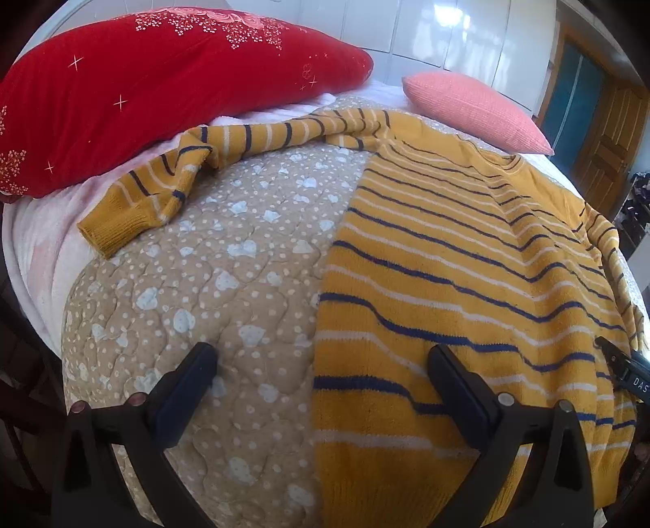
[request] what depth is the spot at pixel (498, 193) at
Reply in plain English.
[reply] The distance between the lens and the spot at pixel (498, 193) is 25.0 cm.
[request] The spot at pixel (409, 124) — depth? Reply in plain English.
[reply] In this image, the depth of the spot at pixel (409, 124) is roughly 34.2 cm.
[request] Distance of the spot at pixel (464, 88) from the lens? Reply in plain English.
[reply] Along the camera's viewing axis, the spot at pixel (464, 88) is 40.7 cm out.
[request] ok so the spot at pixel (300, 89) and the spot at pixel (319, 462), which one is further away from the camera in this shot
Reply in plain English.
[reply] Of the spot at pixel (300, 89) and the spot at pixel (319, 462), the one sitting further away is the spot at pixel (300, 89).
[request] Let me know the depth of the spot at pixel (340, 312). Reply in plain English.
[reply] The photo places the spot at pixel (340, 312) at a depth of 11.5 cm.
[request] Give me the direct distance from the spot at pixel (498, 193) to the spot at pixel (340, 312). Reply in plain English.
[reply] The spot at pixel (498, 193) and the spot at pixel (340, 312) are 28.3 cm apart.
